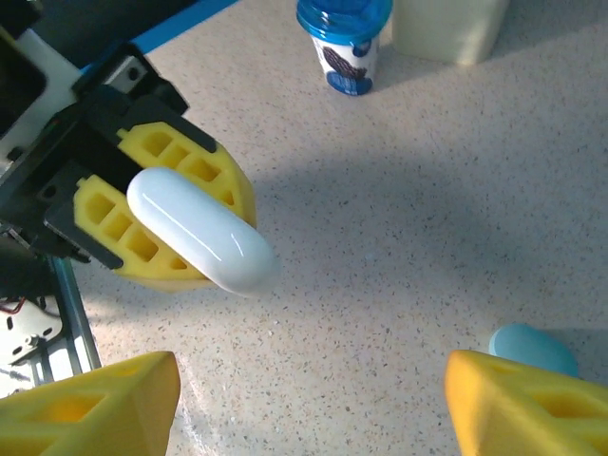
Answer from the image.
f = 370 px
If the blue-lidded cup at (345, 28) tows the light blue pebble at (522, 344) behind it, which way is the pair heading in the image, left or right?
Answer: Left
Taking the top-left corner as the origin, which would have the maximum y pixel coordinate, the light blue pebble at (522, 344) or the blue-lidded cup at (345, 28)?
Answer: The light blue pebble
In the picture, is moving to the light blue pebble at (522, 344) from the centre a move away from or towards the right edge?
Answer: Towards
